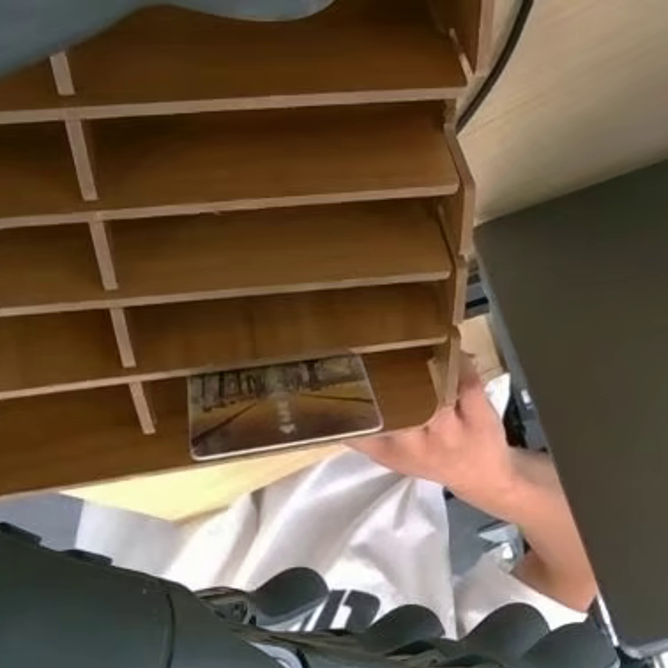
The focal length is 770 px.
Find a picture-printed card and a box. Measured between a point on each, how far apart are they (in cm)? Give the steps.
Picture-printed card: pixel (287, 403), depth ≈ 22.7 cm
Box: pixel (195, 197), depth ≈ 20.0 cm
Difference across the image ≈ 5.7 cm
Depth difference = 22.7 - 20.0 = 2.7 cm
Total distance = √(difference across the image² + depth difference²) = √(5.7² + 2.7²) = 6.3 cm
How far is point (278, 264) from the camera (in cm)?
22.6
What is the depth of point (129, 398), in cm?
25.9
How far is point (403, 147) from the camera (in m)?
0.217
